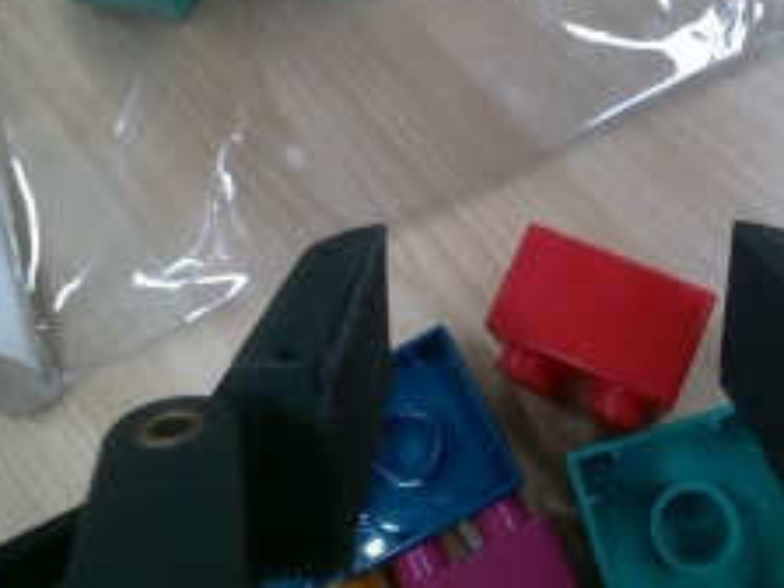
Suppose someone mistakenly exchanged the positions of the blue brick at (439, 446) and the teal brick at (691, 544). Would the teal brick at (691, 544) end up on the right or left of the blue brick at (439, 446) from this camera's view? Left.
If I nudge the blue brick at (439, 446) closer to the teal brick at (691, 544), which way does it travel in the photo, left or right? Right.
